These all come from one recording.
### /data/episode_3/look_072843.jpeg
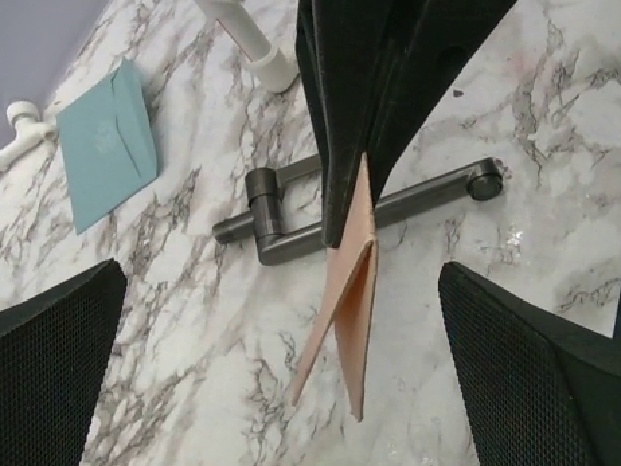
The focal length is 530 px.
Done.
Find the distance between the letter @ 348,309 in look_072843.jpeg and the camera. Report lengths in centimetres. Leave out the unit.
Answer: 16.6
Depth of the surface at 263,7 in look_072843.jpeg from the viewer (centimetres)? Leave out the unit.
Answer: 60.2
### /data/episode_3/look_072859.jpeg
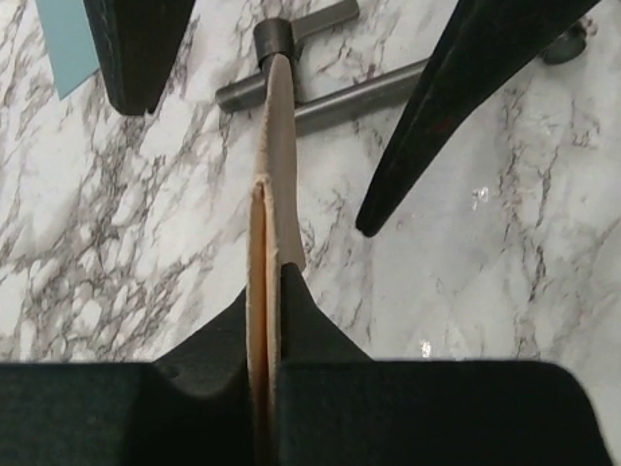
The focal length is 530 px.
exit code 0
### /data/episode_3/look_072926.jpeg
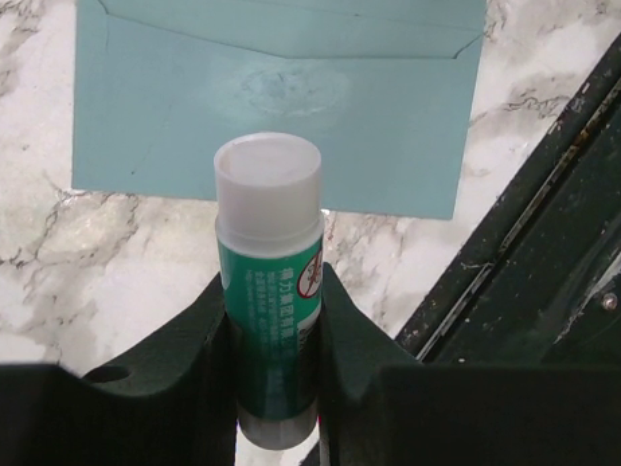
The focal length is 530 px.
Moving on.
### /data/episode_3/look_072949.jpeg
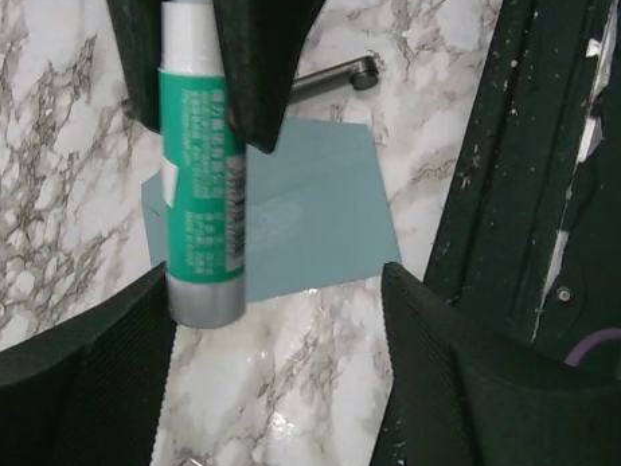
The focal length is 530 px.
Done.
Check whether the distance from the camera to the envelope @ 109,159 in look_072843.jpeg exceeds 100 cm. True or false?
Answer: false
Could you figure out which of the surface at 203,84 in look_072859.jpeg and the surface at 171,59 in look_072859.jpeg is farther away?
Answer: surface at 203,84 in look_072859.jpeg
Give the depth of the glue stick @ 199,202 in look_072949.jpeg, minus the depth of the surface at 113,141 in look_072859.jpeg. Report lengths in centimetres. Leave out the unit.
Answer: -32.4
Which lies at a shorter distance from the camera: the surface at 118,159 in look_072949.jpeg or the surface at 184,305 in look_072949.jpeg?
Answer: surface at 184,305 in look_072949.jpeg
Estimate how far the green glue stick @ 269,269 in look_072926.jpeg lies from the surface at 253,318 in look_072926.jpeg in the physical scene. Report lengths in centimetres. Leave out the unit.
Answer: 1.4
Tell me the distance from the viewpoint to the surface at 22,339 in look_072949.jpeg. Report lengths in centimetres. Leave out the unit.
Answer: 50.3
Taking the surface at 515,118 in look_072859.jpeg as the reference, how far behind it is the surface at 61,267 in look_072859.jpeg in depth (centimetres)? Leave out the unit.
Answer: 13.0
